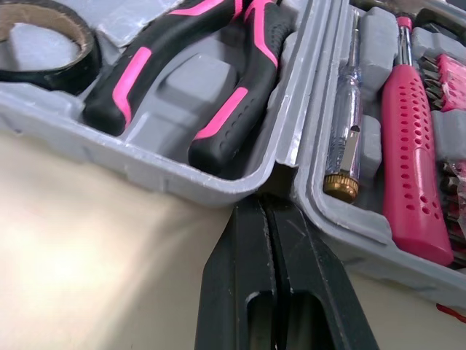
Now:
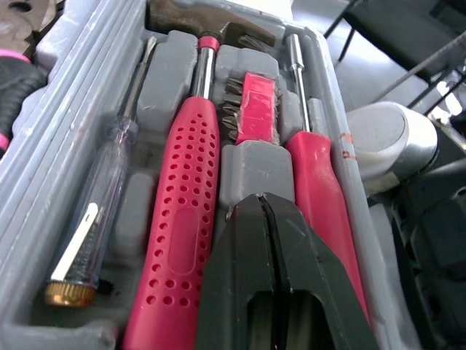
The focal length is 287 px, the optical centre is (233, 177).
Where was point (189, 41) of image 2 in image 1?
[391, 18]
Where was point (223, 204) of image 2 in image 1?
[438, 156]
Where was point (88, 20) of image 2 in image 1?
out of view
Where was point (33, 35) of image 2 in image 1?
out of view
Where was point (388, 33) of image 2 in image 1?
out of view
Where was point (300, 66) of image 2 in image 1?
out of view
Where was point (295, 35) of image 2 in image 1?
out of view
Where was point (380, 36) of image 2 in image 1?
out of view
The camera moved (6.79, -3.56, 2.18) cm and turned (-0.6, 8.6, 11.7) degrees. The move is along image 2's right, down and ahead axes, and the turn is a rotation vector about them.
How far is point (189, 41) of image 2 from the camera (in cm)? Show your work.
Same point in image 1: (391, 18)
Lens distortion: small
Corrected for the turn = (391, 18) rotated by (0.6, -8.6, -11.7) degrees = (307, 0)
Shift in x = 307 − 189 = 118 px
Pixels from centre = 307 − 233 = 74 px
Depth = (focal length × move right − pixels from centre × move ahead) / shift = (287 × 6.79 − 74 × 2.18) / 118 = (1948.73 − 161.32) / 118 = 1787.41 / 118 = 15.1 cm
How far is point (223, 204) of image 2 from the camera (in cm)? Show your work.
Same point in image 1: (438, 156)
Lens distortion: small
Corrected for the turn = (438, 156) rotated by (0.6, -8.6, -11.7) degrees = (372, 121)
Shift in x = 372 − 223 = 149 px
Pixels from centre = 372 − 233 = 139 px
Depth = (focal length × move right − pixels from centre × move ahead) / shift = (287 × 6.79 − 139 × 2.18) / 149 = (1948.73 − 303.02) / 149 = 1645.71 / 149 = 11.0 cm
